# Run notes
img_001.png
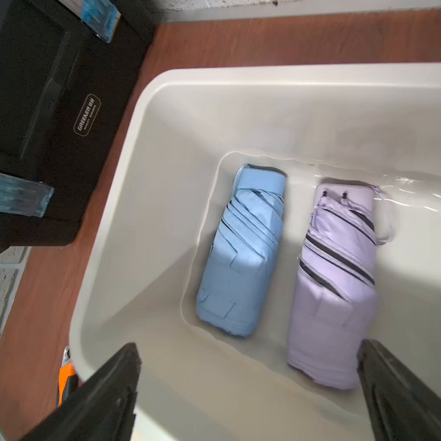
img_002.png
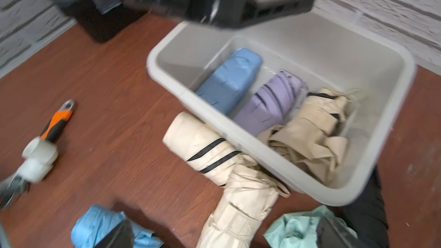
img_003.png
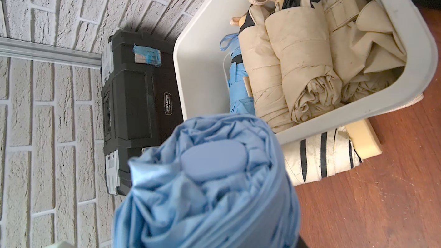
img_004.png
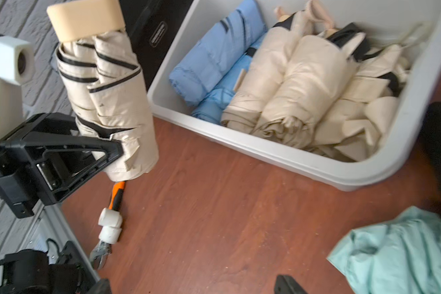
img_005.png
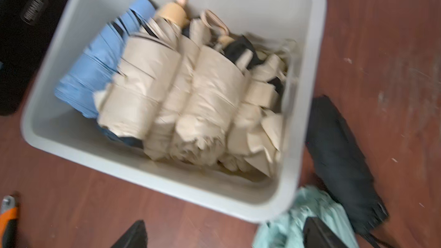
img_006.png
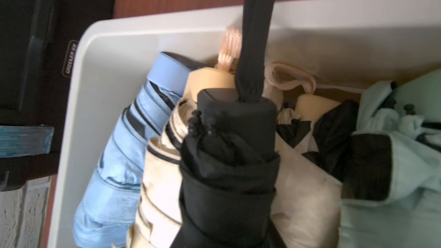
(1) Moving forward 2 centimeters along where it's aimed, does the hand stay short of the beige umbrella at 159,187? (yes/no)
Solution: Yes.
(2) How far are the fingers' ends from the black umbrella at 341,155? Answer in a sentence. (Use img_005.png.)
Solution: The fingertips are 20.5 centimeters from the black umbrella at 341,155.
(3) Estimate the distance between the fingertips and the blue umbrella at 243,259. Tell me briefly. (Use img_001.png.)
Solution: Around 15.2 centimeters, I'd say.
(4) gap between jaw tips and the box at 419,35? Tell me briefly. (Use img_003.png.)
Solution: About 15.8 centimeters straight-line.
